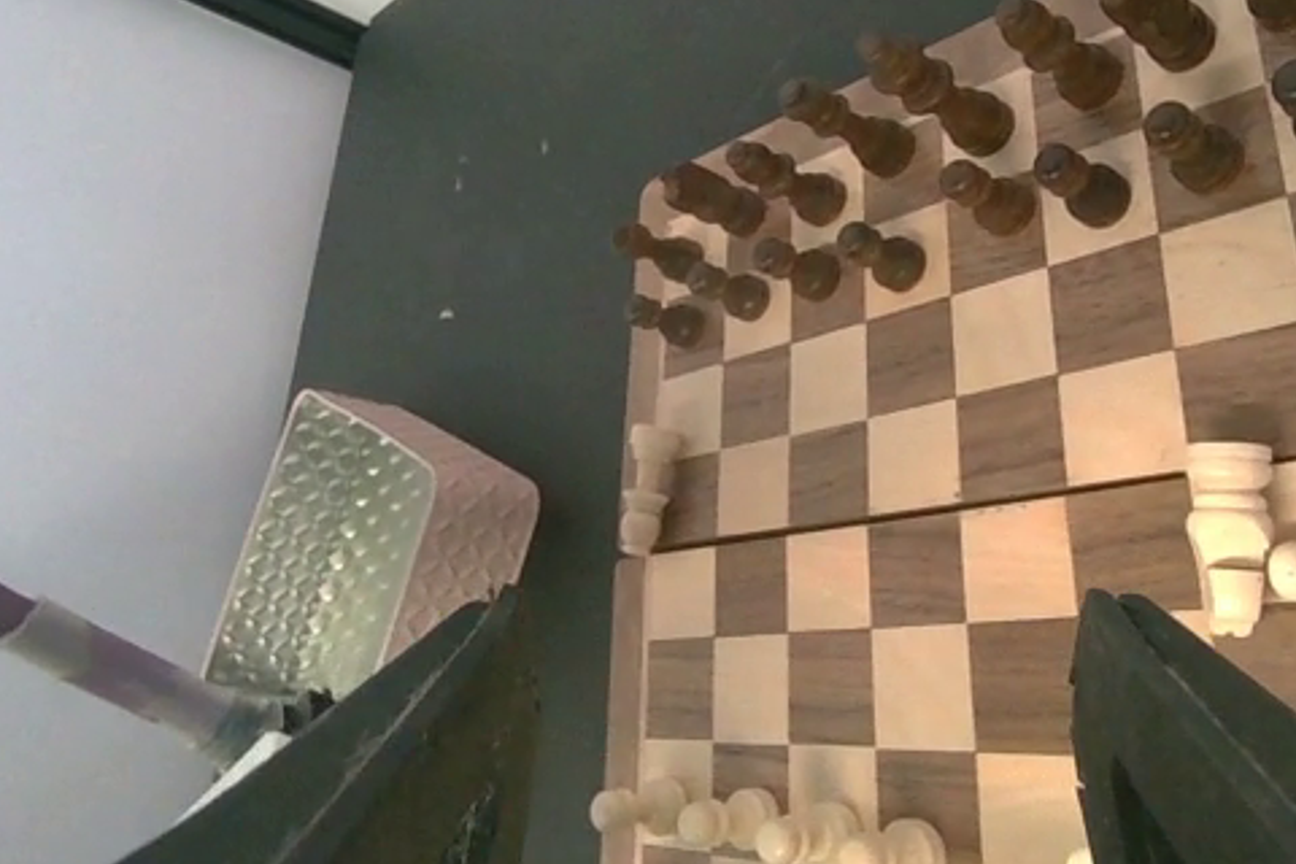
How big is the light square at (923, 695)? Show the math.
True span ≈ 2.9 cm
Opposite edges: (921, 628), (925, 750)
Span in the image = sqrt((925 - 921)^2 + (750 - 628)^2) = 122 px
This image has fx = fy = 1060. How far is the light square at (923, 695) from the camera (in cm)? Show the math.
Distance = focal length * true span / span in the image = 1060 * 2.9 / 122 = 25.2 cm
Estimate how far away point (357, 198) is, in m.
0.698
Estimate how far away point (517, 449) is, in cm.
47.5
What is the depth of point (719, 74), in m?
0.445
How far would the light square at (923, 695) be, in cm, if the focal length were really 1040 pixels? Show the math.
Distance = focal length * true span / span in the image = 1040 * 2.9 / 122 = 24.7 cm
